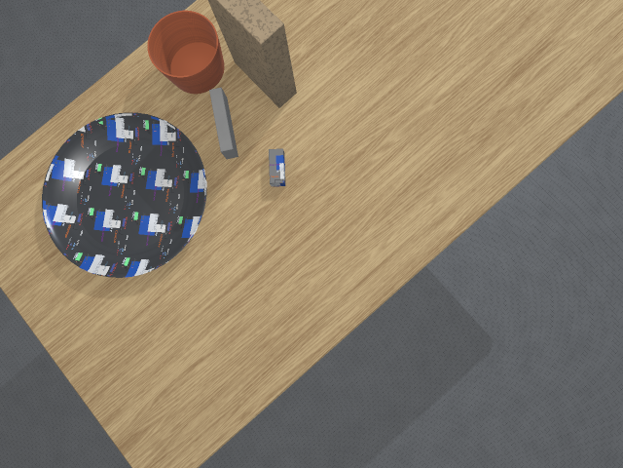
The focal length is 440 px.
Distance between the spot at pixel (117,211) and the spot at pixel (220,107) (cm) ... 22 centimetres
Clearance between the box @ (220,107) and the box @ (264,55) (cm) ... 5 centimetres
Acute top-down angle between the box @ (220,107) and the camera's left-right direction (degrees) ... 78 degrees
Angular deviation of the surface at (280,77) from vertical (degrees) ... 0 degrees
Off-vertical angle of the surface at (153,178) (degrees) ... 90 degrees
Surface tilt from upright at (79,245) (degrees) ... 66 degrees
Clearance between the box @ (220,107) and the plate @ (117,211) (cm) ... 3 centimetres
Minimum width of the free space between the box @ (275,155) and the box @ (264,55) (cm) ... 7 centimetres
